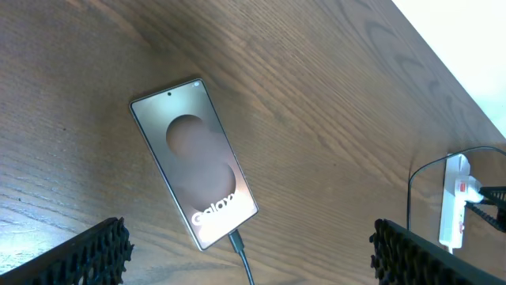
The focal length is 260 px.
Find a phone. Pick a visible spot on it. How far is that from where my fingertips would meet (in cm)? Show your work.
Where the fingertips would meet: pixel (252, 234), depth ~ 9.5 cm
Phone: pixel (175, 114), depth ~ 25.2 cm
Ahead = object depth - fingertip depth = 25.2 - 9.5 = 15.7 cm
Right of the fingertips ~ -7.8 cm
Down from the fingertips ~ -6.2 cm
Straight-line distance = sqrt(ahead**2 + right**2 + down**2) = sqrt(15.7**2 + (-7.8)**2 + (-6.2)**2) = 18.6 cm
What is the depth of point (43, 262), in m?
0.06
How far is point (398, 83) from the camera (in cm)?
50.4
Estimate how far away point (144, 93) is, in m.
0.25
